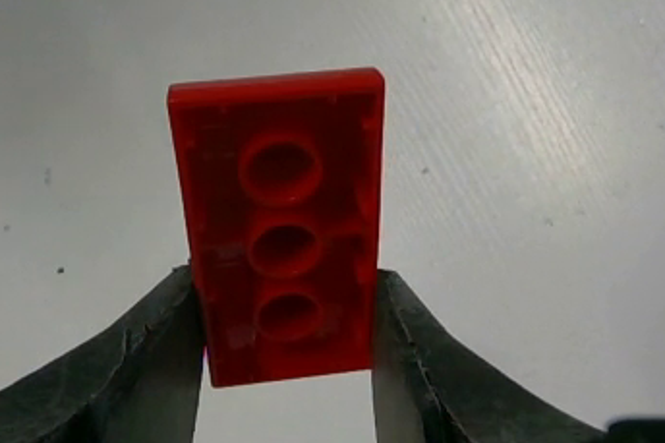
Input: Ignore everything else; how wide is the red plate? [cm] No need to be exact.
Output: 3
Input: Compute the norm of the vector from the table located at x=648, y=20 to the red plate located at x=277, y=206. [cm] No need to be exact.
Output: 29
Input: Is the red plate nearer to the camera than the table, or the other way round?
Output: red plate
